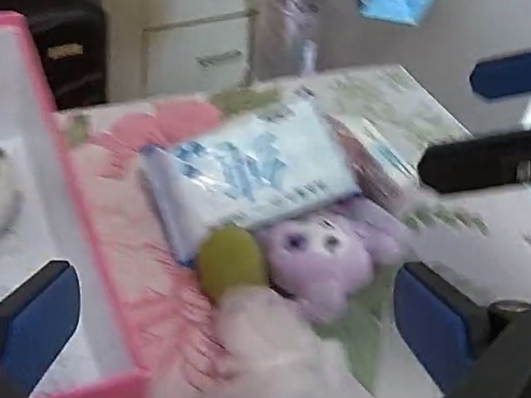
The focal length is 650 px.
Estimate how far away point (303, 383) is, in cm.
32.3
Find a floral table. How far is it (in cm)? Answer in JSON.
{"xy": [494, 272], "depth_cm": 43.5}
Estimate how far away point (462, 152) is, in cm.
18.1
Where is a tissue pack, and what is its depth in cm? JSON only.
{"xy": [250, 172], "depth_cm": 41.8}
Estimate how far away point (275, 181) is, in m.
0.416
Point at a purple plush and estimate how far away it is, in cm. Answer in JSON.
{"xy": [315, 259], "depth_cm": 38.2}
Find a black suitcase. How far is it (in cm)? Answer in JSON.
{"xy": [66, 37], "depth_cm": 92.8}
